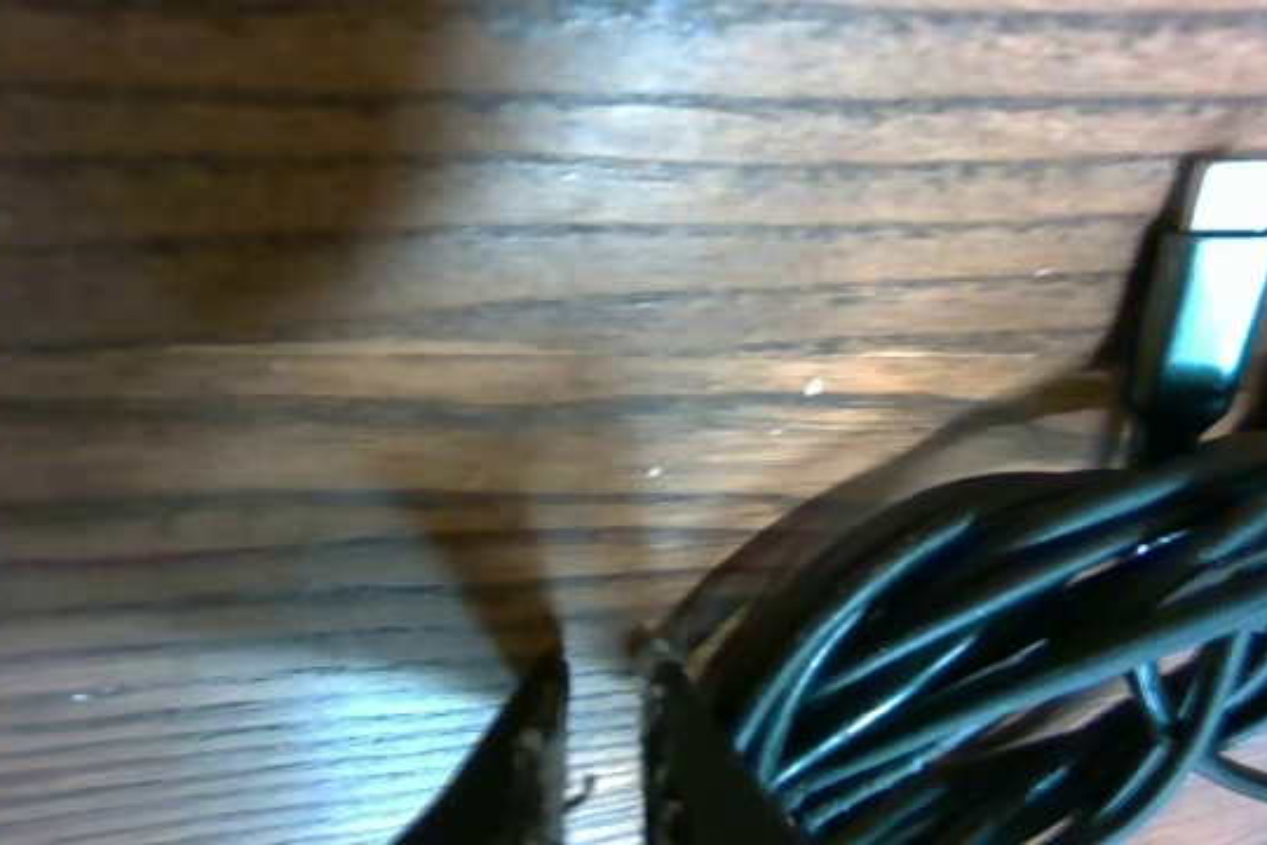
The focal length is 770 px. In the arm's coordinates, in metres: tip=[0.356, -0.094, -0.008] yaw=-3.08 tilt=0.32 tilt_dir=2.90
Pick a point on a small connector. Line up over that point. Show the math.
Small connector: at (1225, 242)
Going straight down, the gripper lands at: (600, 673)
Error right in the picture ≈ 0.071 m
Error up in the picture ≈ 0.053 m
Picture right, in the arm's axes = (cos(yaw), sin(yaw)) = (cos(-3.08), sin(-3.08)) = (-0.998, -0.062)
Picture up, in the arm's axes = (-sin(yaw), cos(yaw)) = (0.062, -0.998)
Move = error right × picture right + error up × picture up = 0.071 × (-0.998, -0.062) + 0.053 × (0.062, -0.998) = (-0.068, -0.057) m
Target = tip + move = (0.356, -0.094) + (-0.068, -0.057) = (0.288, -0.151) m
Length of the move = √((-0.068)² + (-0.057)²) = 0.089 m
Lined up before the move (within 0.02 m)? 0.089 ≥ 0.02, so no
